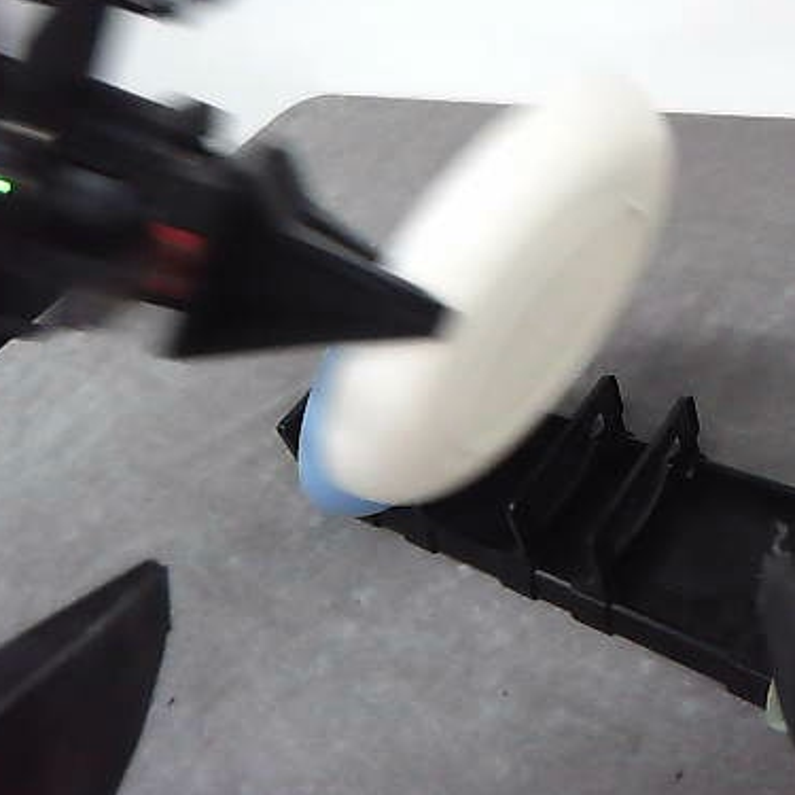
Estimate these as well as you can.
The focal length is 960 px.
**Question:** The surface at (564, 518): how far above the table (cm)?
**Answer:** 2.2

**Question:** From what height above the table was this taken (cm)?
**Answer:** 44.9

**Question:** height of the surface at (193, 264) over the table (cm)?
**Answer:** 32.1

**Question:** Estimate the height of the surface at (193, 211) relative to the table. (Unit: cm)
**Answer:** 33.4

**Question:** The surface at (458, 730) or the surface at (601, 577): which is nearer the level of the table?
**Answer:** surface at (458, 730)

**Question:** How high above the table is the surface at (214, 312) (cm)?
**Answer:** 30.4

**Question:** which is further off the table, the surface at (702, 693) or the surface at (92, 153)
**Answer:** surface at (92, 153)

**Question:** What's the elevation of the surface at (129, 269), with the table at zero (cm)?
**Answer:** 32.8

